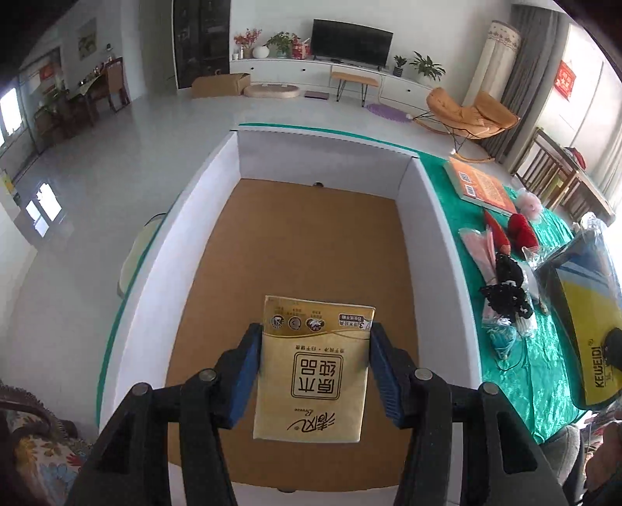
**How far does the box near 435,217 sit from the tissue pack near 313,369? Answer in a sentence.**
Measured point to point, the tissue pack near 313,369 and the box near 435,217 are 248 millimetres apart.

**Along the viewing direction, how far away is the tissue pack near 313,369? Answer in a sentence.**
The estimated depth of the tissue pack near 313,369 from the camera is 104 millimetres.

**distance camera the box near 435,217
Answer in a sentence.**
The image puts the box near 435,217 at a depth of 267 millimetres.

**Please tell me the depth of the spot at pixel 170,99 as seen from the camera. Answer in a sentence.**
The z-distance from the camera to the spot at pixel 170,99 is 2051 millimetres.

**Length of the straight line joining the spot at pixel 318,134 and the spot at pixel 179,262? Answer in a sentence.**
A string stretched from the spot at pixel 318,134 to the spot at pixel 179,262 would measure 268 millimetres.

